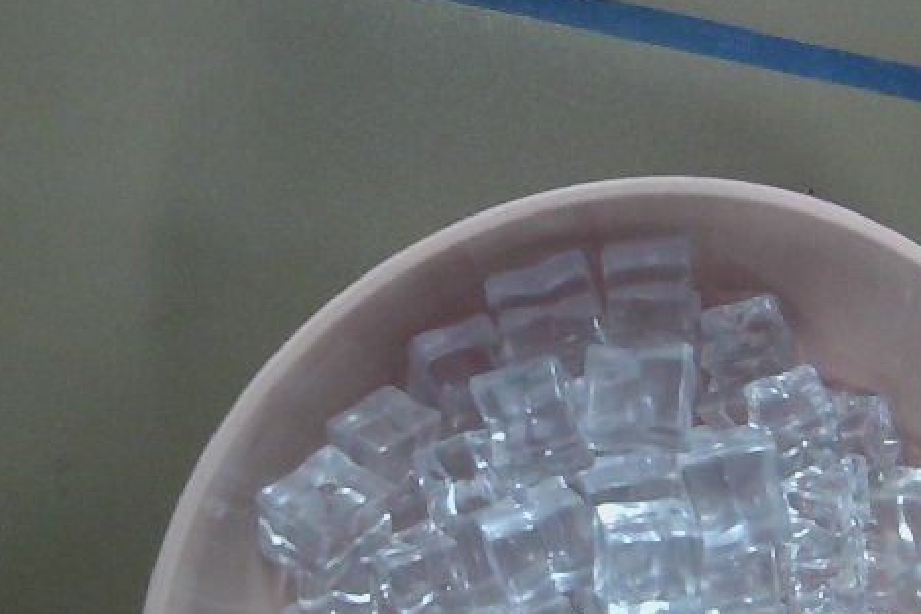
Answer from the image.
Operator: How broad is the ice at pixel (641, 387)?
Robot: About 1.0 inches
